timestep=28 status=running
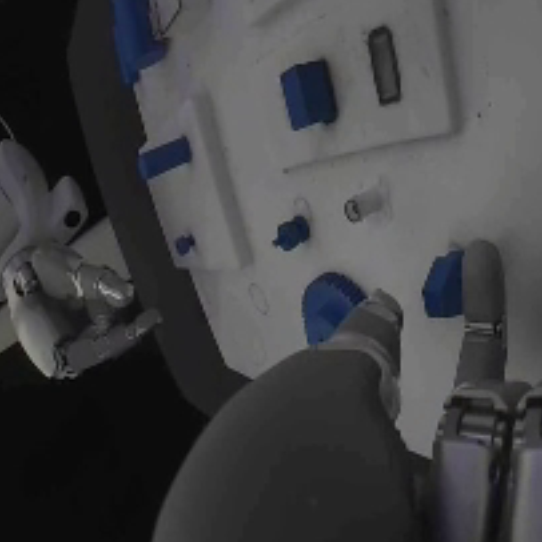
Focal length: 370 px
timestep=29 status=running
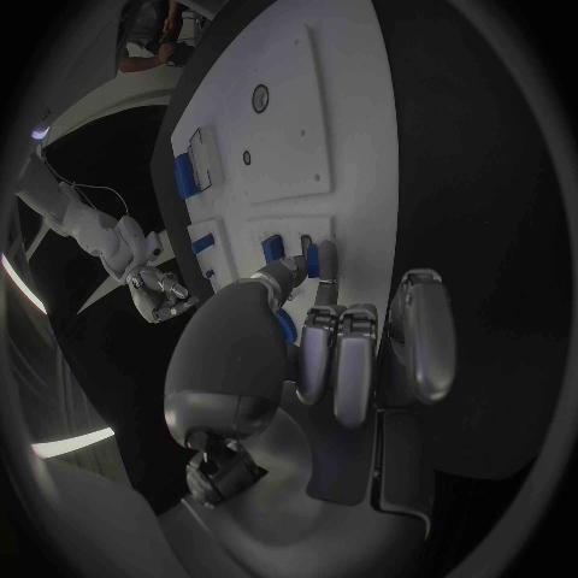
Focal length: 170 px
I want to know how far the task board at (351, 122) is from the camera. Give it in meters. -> 0.088 m
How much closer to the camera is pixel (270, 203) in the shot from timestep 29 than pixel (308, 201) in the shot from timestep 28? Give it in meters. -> 0.045 m
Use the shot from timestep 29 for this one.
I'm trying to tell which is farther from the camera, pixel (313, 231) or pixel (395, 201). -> pixel (313, 231)
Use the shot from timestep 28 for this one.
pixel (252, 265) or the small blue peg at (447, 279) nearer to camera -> the small blue peg at (447, 279)
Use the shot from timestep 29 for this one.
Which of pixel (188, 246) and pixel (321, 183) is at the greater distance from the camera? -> pixel (188, 246)
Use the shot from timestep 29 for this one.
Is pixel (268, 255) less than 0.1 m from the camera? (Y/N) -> N
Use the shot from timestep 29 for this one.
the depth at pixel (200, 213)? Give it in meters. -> 0.267 m
